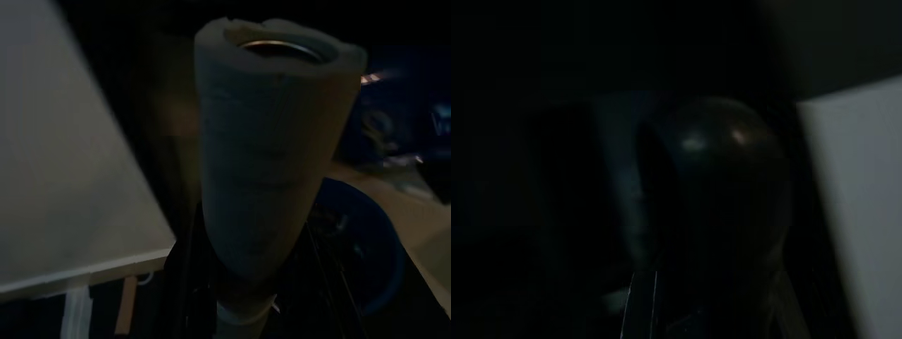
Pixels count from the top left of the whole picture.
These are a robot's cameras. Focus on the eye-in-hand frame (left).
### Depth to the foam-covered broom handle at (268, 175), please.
Depth: 54mm.

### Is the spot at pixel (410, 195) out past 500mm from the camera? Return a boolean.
true

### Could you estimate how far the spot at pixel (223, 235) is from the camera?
The depth is 66mm.

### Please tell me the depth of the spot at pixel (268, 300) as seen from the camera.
The camera is 87mm from the spot at pixel (268, 300).

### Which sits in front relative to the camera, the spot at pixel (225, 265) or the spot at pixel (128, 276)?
The closer one is the spot at pixel (225, 265).

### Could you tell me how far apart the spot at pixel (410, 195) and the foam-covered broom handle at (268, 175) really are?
About 949mm.

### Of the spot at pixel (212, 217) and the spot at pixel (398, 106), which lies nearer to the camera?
That would be the spot at pixel (212, 217).

